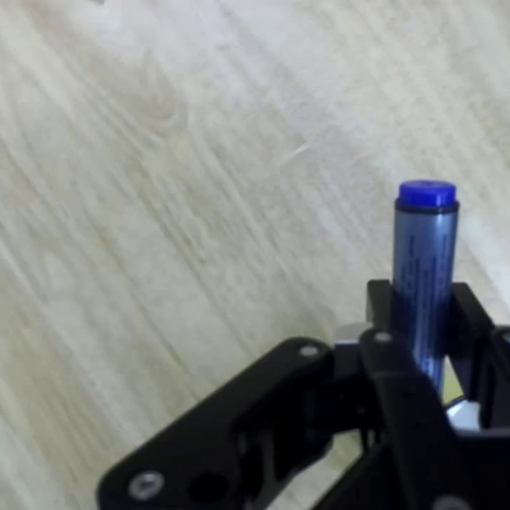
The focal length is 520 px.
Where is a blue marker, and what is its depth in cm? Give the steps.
Pixel: (427, 206)
Opposite edges: (392, 282), (450, 287)
Size in pixels = sqrt((450 - 392)^2 + (287 - 282)^2) = 58 px
Physical size: about 1.7 cm
Distance = focal length * physical size / size in pixels = 520 * 1.7 / 58 = 15.2 cm
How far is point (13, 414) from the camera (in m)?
0.327
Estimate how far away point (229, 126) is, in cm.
34.0
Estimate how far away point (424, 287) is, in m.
0.153
